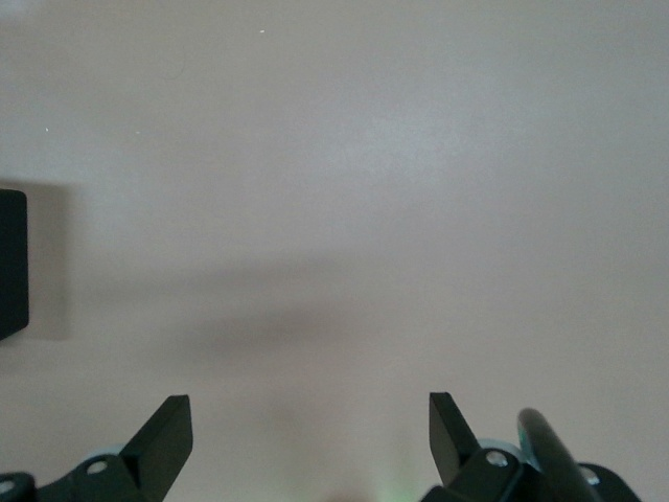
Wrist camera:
Distance of point (276, 460) from the lens? No need to be exact.
The depth of point (276, 460) is 68 cm.
What depth does the camera see point (70, 219) at? No need to be exact.
Point (70, 219) appears at a camera distance of 63 cm.
Estimate, in the real 3D scene, the distance from point (70, 219) to point (309, 485). No need to be exact.
Point (309, 485) lies at a distance from point (70, 219) of about 59 cm.
Please compute the straight-line distance between point (41, 418) and point (229, 177). No need to be exact.
In the real scene, point (41, 418) and point (229, 177) are separated by 53 cm, point to point.
camera to point (291, 129) distance pls
No need to be exact.
The z-distance from the camera to point (291, 129) is 60 cm.
